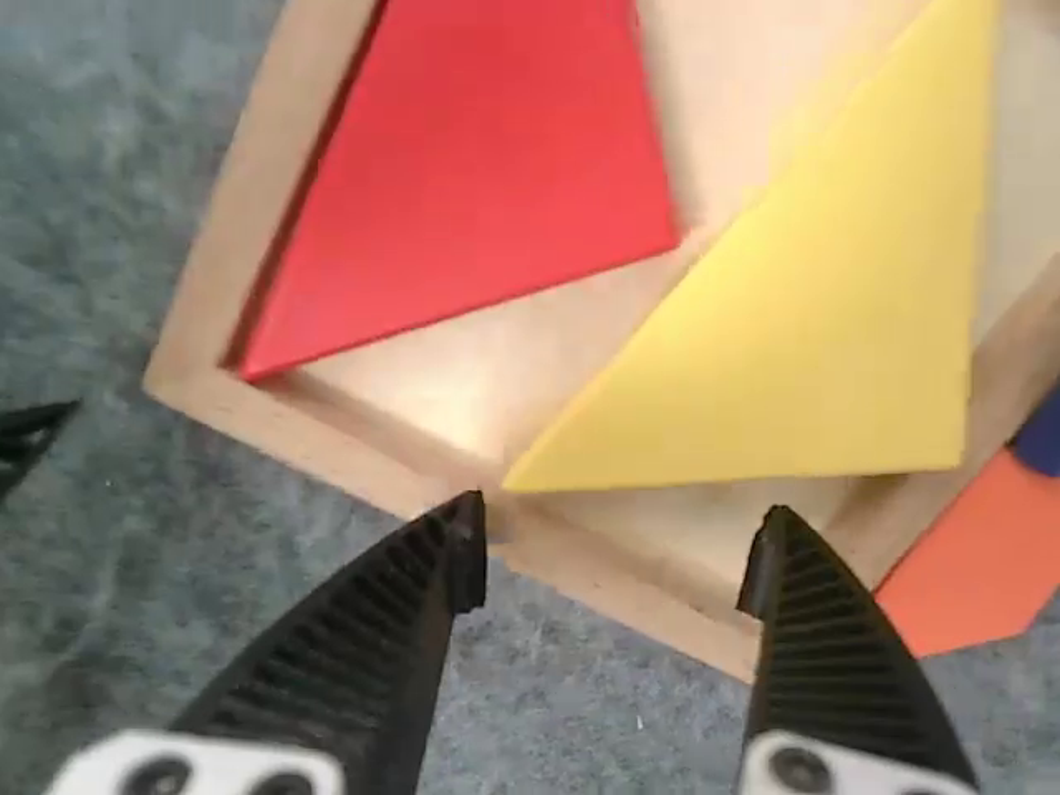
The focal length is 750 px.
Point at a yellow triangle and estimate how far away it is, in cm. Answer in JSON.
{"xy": [812, 332], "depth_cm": 11.2}
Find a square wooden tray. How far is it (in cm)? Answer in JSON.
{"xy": [327, 423], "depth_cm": 12.0}
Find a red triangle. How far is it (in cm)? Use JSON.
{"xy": [482, 166], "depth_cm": 10.6}
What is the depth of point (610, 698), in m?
0.150
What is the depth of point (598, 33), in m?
0.100
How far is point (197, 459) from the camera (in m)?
0.132
